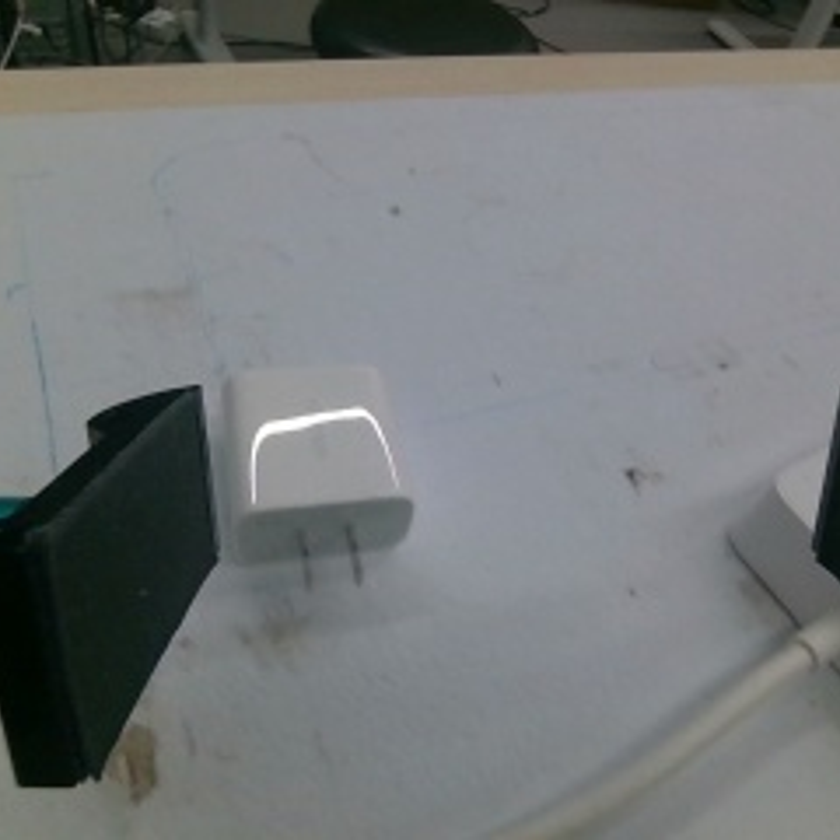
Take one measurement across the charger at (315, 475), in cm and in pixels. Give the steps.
Real size ≈ 5.4 cm
Edges: (305, 368), (323, 556)
Size in pixels = √((323 - 305)² + (556 - 368)²) = 189 px
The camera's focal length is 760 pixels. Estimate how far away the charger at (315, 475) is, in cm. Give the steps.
Depth = focal length · real size / size in pixels = 760 · 5.4 / 189 = 21.7 cm
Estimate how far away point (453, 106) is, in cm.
39.7
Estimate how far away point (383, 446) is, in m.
0.207
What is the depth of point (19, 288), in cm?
25.9
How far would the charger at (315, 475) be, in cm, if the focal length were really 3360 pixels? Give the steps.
Depth = focal length · real size / size in pixels = 3360 · 5.4 / 189 = 96.0 cm
